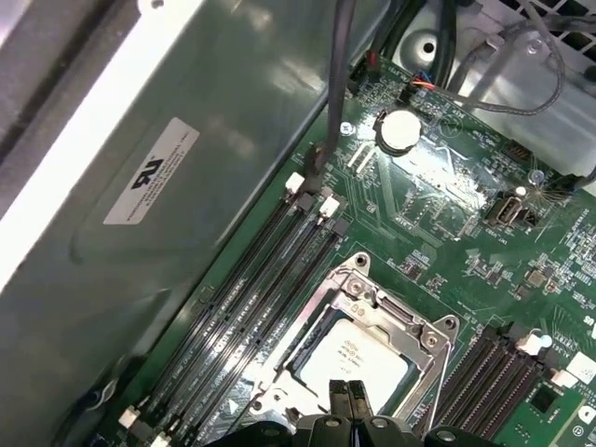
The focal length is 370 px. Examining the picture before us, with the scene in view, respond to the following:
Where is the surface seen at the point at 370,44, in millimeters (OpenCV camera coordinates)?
(39, -98, 198)

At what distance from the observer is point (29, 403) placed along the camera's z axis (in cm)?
11.7

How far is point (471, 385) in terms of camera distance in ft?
0.600

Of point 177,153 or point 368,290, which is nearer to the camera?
point 177,153

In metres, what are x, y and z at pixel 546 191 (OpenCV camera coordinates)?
(0.126, -0.018, 0.187)

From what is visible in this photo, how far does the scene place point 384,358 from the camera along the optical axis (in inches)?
7.16

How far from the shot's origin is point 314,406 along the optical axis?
18.5 centimetres

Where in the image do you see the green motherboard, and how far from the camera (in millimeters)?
[447, 214], 190 millimeters

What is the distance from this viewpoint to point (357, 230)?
0.632 feet

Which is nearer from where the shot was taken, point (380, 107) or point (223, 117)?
point (223, 117)

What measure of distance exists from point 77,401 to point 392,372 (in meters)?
0.146

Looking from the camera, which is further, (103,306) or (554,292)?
(554,292)

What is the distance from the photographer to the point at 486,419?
181 mm

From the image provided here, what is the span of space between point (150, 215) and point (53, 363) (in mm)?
58

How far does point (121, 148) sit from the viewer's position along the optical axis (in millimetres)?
72

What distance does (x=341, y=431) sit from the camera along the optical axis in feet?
0.327

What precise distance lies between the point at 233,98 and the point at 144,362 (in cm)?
15.8

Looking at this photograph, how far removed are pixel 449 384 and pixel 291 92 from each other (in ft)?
0.519
